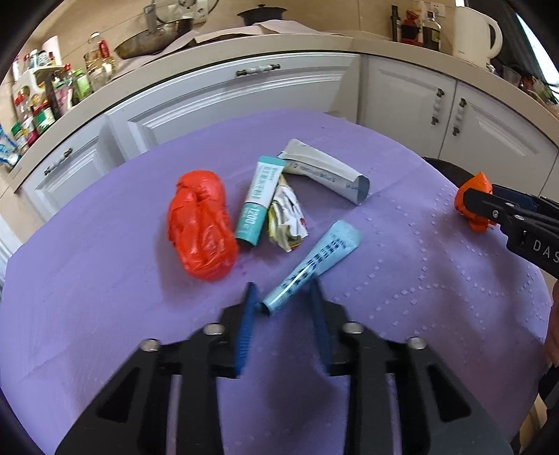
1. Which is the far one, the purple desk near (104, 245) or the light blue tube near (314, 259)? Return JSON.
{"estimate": "purple desk"}
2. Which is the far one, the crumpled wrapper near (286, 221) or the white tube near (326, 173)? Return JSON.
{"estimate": "white tube"}
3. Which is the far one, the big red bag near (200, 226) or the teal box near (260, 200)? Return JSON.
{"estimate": "teal box"}
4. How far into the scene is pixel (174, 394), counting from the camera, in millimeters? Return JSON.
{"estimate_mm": 84}
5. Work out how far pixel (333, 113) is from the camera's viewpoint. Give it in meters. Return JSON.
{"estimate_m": 0.64}
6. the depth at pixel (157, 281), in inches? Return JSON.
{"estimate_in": 5}
